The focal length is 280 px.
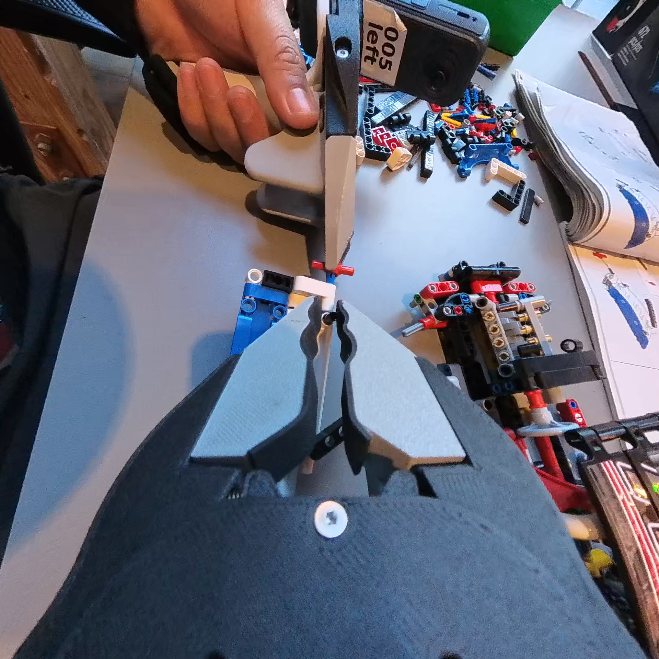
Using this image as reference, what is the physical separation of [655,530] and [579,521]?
23 mm

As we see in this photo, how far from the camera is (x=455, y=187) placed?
0.826ft

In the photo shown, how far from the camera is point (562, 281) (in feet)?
0.795

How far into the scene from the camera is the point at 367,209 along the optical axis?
217 mm

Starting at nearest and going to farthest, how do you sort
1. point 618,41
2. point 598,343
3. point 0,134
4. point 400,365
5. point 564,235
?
1. point 400,365
2. point 598,343
3. point 564,235
4. point 0,134
5. point 618,41

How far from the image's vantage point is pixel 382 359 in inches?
3.71

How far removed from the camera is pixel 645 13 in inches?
16.65

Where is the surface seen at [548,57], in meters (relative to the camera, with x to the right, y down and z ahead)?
(0.322, -0.399, 0.406)

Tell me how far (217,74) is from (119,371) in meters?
0.167

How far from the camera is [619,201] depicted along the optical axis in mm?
236

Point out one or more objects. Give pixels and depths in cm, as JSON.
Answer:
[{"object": "black striped panel", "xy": [624, 499], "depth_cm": 10.2}, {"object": "instruction booklet", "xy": [588, 178], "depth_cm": 24.4}, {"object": "grey table", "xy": [160, 249], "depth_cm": 16.5}, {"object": "red pin", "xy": [344, 269], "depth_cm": 15.5}, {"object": "blue panel", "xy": [256, 306], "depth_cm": 14.3}, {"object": "white block", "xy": [313, 285], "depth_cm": 14.5}]

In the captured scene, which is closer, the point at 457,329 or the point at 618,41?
the point at 457,329

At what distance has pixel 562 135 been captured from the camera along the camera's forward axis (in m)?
0.299

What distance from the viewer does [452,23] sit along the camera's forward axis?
0.161m

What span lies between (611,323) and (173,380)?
332 mm

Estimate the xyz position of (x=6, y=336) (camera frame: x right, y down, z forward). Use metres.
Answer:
(-0.201, 0.004, 0.172)

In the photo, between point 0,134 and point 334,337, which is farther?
point 0,134

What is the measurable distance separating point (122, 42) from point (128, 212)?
0.484ft
